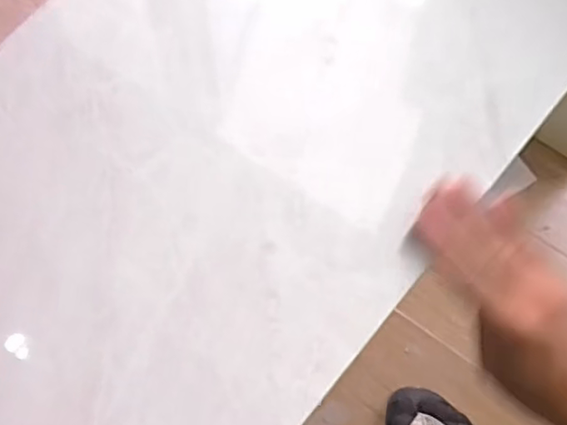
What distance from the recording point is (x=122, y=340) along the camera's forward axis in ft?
1.214

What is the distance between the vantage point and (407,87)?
44.6 centimetres

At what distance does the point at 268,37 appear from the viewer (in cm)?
46.3

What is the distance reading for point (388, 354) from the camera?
2.577ft

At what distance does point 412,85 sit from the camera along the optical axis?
1.464 feet

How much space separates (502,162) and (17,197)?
32.7 centimetres

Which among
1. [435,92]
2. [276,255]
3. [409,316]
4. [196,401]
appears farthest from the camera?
[409,316]

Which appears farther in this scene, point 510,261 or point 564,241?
point 564,241

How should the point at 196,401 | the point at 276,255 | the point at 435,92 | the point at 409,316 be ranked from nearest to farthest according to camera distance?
1. the point at 196,401
2. the point at 276,255
3. the point at 435,92
4. the point at 409,316

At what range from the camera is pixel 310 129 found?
43.3 cm

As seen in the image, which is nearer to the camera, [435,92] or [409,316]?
[435,92]

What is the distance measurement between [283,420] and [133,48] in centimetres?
28.2

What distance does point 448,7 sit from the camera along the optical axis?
0.468m

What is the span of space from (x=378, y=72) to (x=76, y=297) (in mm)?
260

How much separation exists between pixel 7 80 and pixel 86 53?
0.194 feet

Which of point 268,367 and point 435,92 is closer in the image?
point 268,367

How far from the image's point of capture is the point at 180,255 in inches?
15.41

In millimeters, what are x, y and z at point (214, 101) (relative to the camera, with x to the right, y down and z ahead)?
(-49, -75, 440)

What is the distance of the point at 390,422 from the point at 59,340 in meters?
0.487

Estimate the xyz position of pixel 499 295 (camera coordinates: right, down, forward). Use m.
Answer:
(0.131, 0.052, 0.372)

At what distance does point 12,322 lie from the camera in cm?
37.1

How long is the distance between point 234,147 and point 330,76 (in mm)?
88

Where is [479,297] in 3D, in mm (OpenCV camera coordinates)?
(120, 54, 374)
